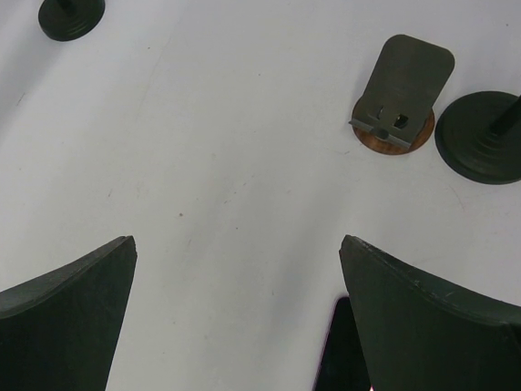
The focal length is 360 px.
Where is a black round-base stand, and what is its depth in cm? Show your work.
Location: (73, 9)
Opposite edges: (39, 11), (103, 11)
Size in the image = 103 − 39 = 64 px
Real size ≈ 10.7 cm
Depth = focal length × real size ÷ size in the image = 360 × 10.7 ÷ 64 = 60.2 cm
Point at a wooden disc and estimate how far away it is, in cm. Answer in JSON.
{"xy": [368, 138], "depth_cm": 42.2}
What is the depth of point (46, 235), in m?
0.46
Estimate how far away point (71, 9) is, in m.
0.57
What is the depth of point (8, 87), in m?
0.56
